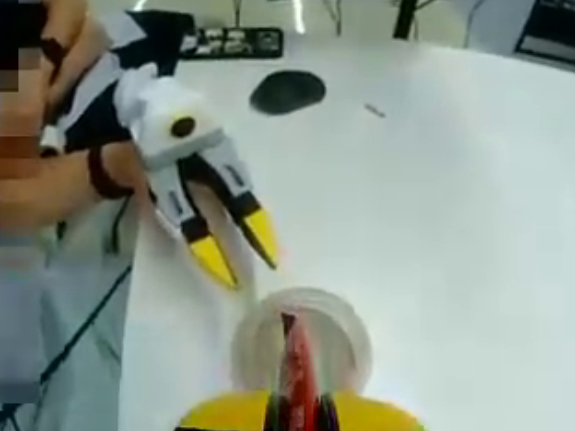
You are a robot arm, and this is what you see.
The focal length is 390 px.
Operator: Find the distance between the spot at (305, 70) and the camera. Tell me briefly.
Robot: The spot at (305, 70) appears at a camera distance of 54.2 cm.
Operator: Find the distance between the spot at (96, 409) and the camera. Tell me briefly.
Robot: The spot at (96, 409) appears at a camera distance of 36.4 cm.
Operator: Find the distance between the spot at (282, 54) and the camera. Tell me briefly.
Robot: The spot at (282, 54) appears at a camera distance of 55.9 cm.
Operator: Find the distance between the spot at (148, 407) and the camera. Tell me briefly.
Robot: The spot at (148, 407) appears at a camera distance of 29.7 cm.
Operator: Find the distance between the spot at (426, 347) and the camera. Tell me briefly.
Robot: The spot at (426, 347) appears at a camera distance of 33.9 cm.
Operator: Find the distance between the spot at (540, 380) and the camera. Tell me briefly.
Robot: The spot at (540, 380) appears at a camera distance of 31.6 cm.
